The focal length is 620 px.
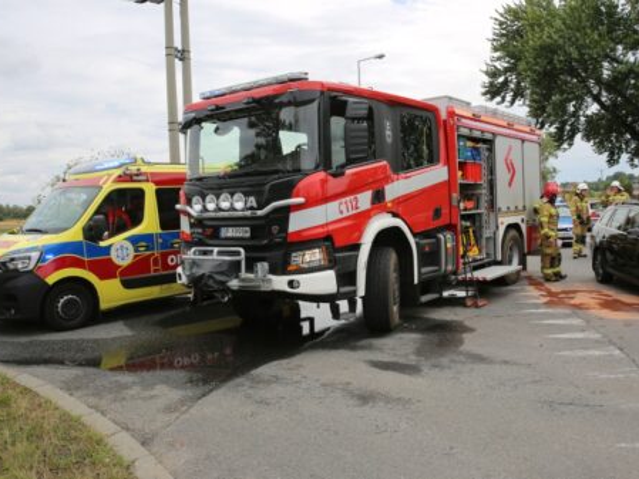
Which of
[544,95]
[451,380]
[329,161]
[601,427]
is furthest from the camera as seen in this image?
[544,95]

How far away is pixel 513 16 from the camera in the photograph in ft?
92.9

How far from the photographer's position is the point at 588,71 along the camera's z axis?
22779mm

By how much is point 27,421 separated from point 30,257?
4.18 meters

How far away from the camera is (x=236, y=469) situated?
12.5 ft

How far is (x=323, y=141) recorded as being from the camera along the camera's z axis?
6.45m

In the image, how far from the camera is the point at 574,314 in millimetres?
8316

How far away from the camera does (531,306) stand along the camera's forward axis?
30.1 ft

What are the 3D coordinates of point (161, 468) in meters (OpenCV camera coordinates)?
(-0.94, 1.37, 3.80)

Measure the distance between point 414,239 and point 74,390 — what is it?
4.23 metres

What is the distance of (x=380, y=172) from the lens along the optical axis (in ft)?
23.9

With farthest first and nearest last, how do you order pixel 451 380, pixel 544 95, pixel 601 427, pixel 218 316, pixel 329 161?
1. pixel 544 95
2. pixel 218 316
3. pixel 329 161
4. pixel 451 380
5. pixel 601 427

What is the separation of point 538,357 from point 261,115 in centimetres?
384

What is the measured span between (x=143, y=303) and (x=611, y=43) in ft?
64.1

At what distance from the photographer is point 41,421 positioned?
4443mm

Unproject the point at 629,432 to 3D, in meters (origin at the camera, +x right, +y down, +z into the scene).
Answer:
(2.10, 1.31, 4.10)

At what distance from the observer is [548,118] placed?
25.6 meters

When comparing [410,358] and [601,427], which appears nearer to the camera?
[601,427]

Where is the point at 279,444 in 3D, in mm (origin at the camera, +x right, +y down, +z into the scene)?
(-263, 1365, 4187)

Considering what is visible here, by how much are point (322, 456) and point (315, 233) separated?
9.47 ft

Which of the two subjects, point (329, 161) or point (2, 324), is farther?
point (2, 324)

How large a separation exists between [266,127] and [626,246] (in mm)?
6454

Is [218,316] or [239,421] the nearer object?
[239,421]
